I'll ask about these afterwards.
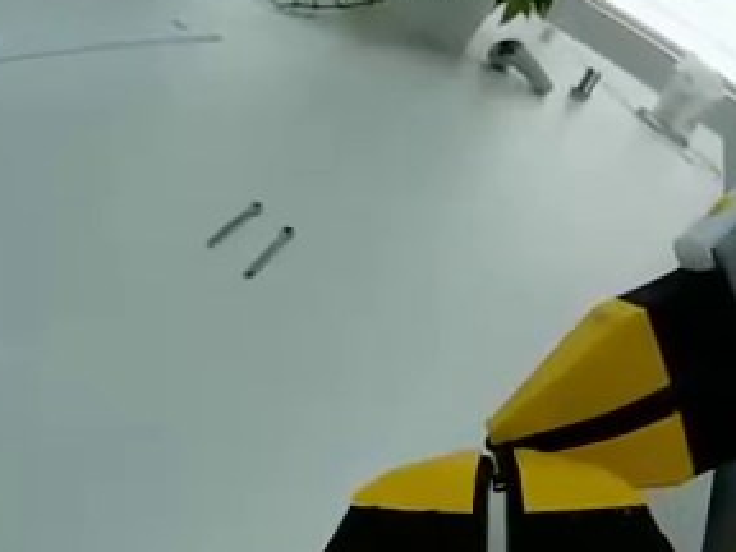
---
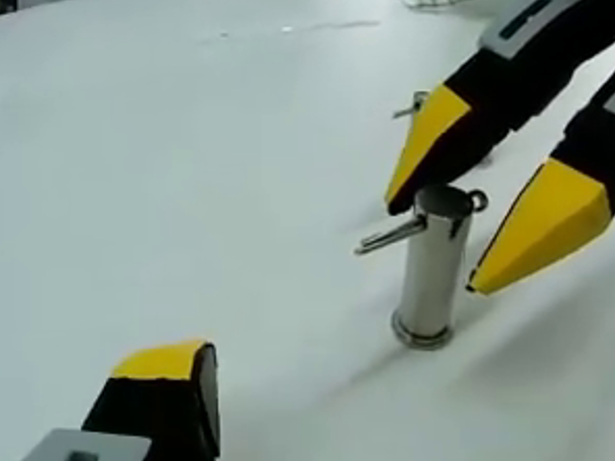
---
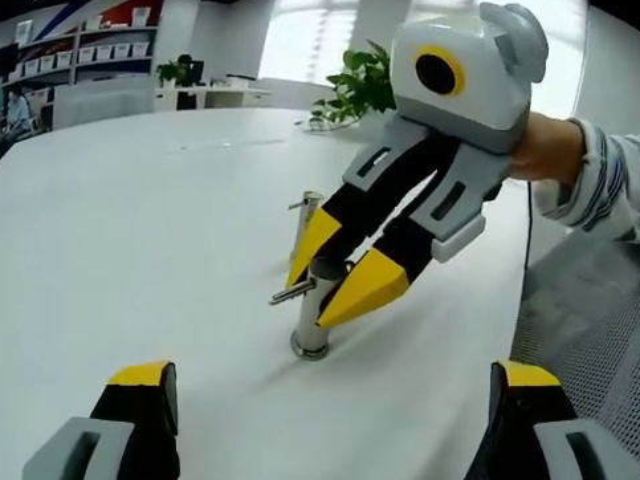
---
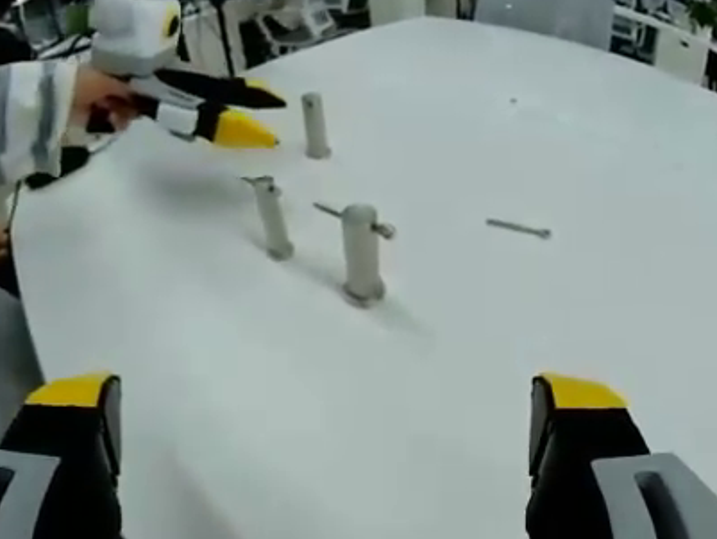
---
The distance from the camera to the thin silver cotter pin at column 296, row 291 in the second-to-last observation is 5.3 inches.
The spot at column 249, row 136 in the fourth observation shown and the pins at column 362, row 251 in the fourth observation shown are 4.7 inches apart.
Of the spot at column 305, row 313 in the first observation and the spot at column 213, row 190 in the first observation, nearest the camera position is the spot at column 305, row 313 in the first observation.
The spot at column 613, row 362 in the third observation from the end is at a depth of 5.8 inches.
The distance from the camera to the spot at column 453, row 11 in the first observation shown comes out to 28.6 inches.
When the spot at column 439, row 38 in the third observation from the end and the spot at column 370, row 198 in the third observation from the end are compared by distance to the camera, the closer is the spot at column 370, row 198 in the third observation from the end.
